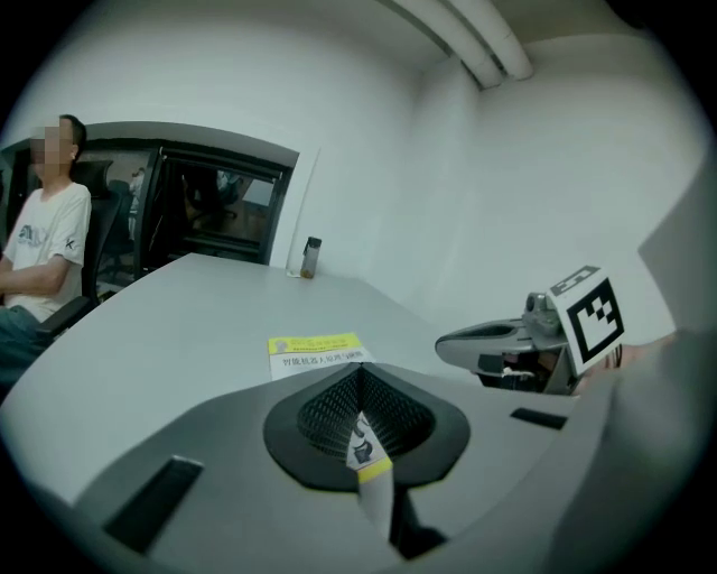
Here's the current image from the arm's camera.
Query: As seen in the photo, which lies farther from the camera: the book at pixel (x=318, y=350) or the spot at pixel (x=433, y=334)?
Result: The spot at pixel (x=433, y=334).
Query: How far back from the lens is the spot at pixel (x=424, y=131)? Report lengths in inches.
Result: ~32.0 in.
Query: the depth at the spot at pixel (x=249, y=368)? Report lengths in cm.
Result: ~21.8 cm.
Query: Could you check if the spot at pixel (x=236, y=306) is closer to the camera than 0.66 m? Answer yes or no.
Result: Yes.
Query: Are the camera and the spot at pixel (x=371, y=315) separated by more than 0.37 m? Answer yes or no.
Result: Yes.
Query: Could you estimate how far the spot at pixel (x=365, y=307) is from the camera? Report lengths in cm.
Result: ~63.7 cm.
